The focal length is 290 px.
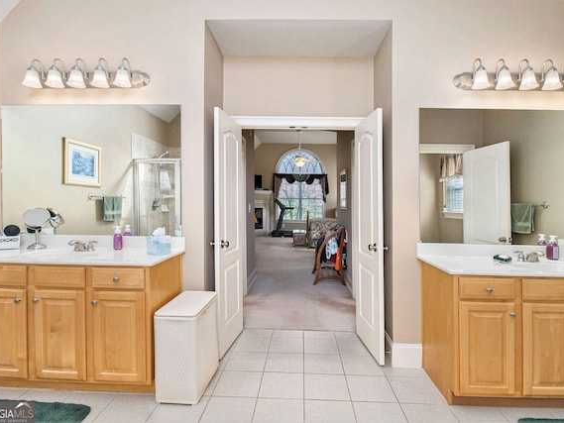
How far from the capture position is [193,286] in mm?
2431

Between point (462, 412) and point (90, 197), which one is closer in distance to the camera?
point (462, 412)

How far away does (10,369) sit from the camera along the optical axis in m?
2.02

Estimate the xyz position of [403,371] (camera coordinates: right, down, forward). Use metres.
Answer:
(0.96, 1.26, 2.26)

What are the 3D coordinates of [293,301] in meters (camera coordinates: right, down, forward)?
(0.16, 1.21, 3.89)

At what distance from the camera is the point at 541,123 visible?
2.28 meters

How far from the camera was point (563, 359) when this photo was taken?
68.2 inches

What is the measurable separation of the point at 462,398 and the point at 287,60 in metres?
3.12

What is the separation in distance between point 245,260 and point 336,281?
1.72 meters

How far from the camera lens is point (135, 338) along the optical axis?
1.91 metres

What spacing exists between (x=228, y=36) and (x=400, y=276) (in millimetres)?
2575

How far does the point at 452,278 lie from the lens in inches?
71.7

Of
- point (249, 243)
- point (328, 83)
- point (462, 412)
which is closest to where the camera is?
point (462, 412)

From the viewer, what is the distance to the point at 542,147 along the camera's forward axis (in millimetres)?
2256

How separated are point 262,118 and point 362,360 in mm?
2367

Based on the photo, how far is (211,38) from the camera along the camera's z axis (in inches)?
102

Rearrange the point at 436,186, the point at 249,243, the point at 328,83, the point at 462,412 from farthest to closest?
the point at 249,243 > the point at 328,83 > the point at 436,186 > the point at 462,412

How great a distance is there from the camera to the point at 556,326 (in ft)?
5.70

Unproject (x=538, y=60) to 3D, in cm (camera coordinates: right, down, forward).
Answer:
(208, -122, 231)

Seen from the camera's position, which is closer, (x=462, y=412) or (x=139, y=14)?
(x=462, y=412)

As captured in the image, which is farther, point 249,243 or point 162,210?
point 249,243

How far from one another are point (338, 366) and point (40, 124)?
3200mm

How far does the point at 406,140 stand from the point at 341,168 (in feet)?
9.23
